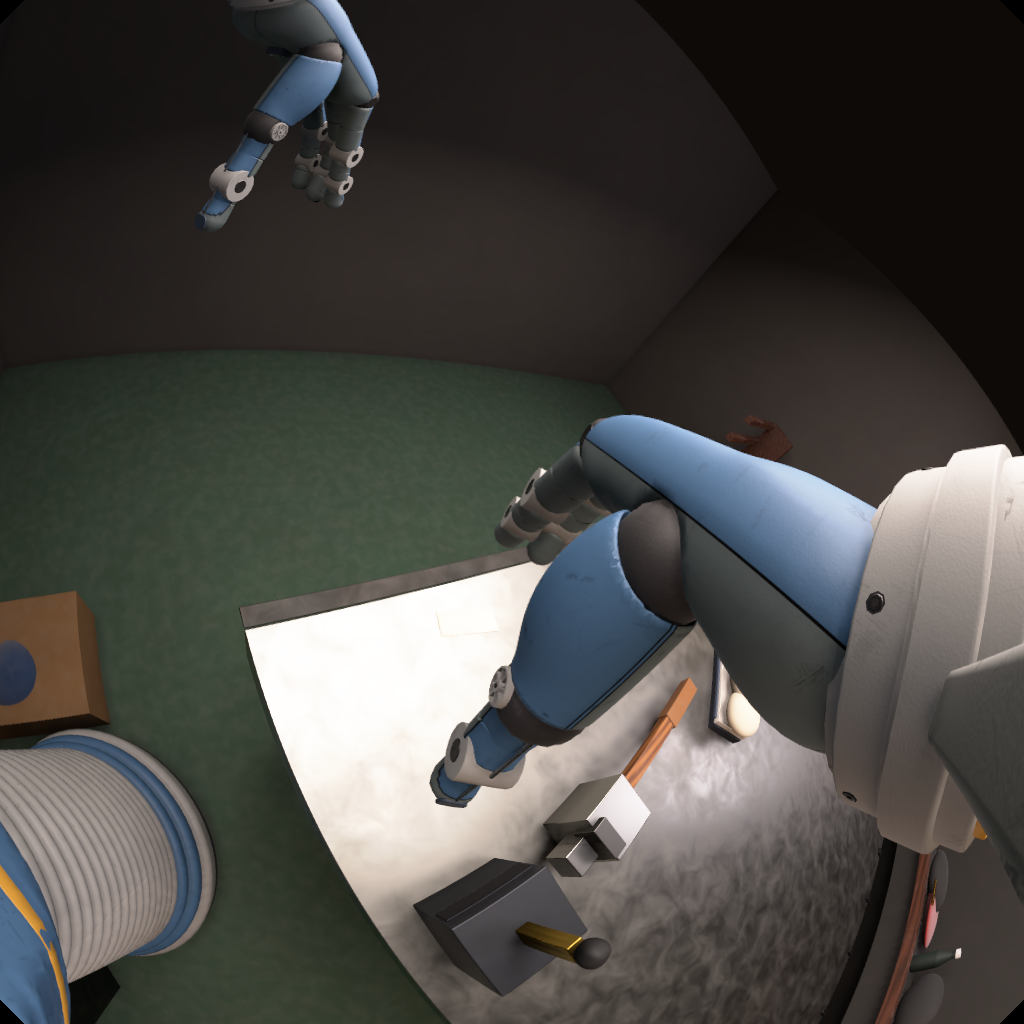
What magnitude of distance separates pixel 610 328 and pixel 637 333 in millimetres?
340

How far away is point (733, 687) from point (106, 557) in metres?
1.787

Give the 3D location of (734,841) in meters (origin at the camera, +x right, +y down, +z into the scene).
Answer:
(0.455, 0.674, 0.603)

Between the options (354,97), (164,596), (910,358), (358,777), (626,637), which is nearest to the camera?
(626,637)

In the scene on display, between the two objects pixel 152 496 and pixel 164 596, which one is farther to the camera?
pixel 152 496

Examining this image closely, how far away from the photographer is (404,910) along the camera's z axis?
13.14 inches

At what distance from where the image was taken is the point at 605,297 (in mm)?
2595

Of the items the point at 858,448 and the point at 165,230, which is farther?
the point at 858,448

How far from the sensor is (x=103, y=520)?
95.4 centimetres

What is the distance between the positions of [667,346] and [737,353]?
0.607 metres

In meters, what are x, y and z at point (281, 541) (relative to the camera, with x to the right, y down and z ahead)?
(-0.795, 0.102, 1.322)

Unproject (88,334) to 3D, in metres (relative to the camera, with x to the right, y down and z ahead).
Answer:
(-1.841, -0.772, 1.074)

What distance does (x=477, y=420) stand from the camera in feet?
7.553

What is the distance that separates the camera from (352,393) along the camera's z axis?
1916 millimetres

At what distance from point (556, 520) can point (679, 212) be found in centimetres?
284.8

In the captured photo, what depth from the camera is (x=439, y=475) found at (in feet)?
6.258

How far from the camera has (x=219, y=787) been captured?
2.572 feet

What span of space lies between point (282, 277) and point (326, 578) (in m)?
1.329

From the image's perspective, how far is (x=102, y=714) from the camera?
649 millimetres

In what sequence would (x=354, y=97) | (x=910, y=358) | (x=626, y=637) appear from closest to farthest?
(x=626, y=637) → (x=354, y=97) → (x=910, y=358)

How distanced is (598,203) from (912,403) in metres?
2.288

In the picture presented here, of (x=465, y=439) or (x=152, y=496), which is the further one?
(x=465, y=439)

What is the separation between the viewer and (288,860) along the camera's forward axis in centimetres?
76.0
